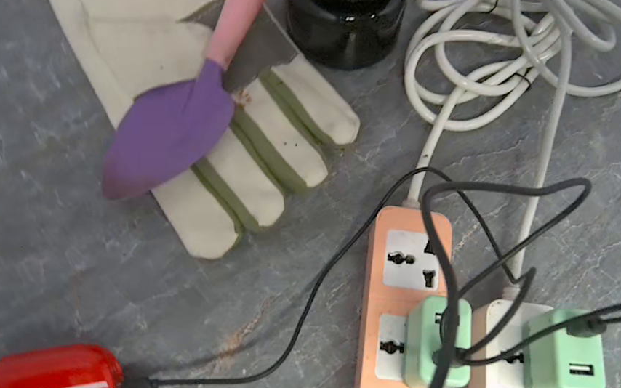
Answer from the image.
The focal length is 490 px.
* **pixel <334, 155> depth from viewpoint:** 349 mm
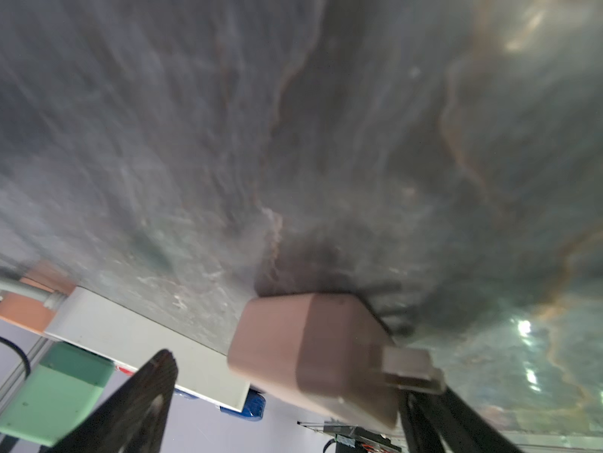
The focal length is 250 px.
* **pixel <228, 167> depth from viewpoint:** 54 mm
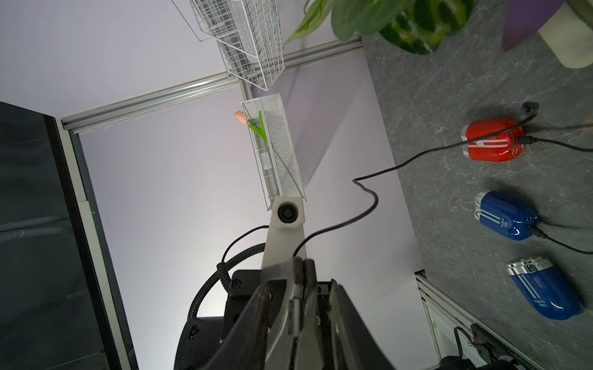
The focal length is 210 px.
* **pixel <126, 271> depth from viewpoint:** 665 mm
